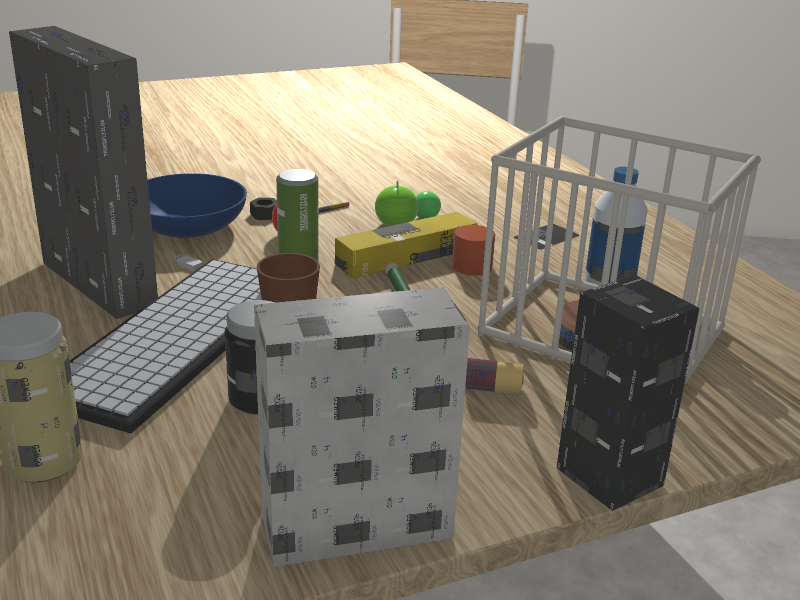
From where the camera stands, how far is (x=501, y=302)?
1.176m

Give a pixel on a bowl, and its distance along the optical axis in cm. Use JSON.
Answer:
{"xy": [193, 202], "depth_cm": 145.3}

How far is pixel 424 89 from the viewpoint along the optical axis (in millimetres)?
2105

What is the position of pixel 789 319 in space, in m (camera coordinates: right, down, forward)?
(0.487, 0.024, 1.217)

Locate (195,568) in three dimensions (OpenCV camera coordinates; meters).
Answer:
(-0.167, 0.219, 0.794)

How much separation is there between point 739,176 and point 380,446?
20.15 inches

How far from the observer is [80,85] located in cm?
104.3

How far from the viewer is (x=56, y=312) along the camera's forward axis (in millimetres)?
1167

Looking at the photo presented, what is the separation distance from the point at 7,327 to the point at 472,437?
1.463ft

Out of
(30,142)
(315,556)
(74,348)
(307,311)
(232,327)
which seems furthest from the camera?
(30,142)

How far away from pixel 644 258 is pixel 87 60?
2.549 ft

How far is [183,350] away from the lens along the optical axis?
1068mm

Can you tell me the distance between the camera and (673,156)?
1134mm

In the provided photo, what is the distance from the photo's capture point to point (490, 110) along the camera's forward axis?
348.8 centimetres

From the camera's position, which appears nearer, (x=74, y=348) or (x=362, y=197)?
(x=74, y=348)

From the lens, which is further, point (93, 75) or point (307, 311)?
point (93, 75)

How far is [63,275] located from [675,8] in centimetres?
260.7

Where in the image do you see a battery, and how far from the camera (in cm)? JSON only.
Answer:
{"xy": [494, 376], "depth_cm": 102.5}

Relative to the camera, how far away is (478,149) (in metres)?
1.760
